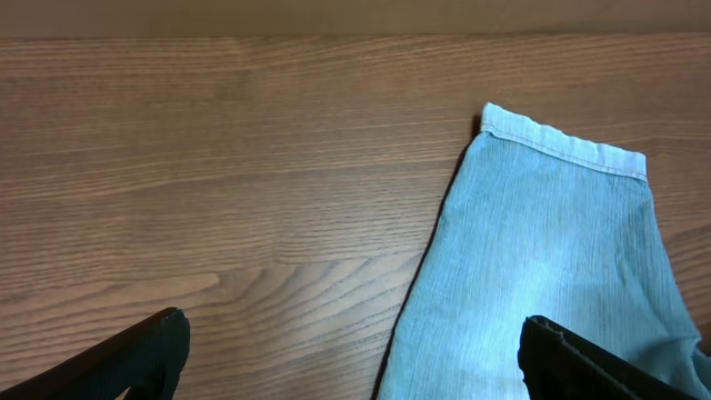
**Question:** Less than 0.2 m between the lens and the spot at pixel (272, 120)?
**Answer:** no

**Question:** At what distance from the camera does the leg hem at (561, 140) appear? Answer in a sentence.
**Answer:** From where the picture was taken, the leg hem at (561, 140) is about 0.393 m away.

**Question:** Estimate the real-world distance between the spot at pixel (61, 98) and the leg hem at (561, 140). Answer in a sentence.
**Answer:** The distance of the spot at pixel (61, 98) from the leg hem at (561, 140) is about 0.513 m.

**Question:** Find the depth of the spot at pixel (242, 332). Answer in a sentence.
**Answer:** The distance between the lens and the spot at pixel (242, 332) is 0.296 m.

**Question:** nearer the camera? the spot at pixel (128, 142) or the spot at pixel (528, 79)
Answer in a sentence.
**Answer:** Weighing the spot at pixel (128, 142) against the spot at pixel (528, 79) for camera distance, the nearer is the spot at pixel (128, 142).

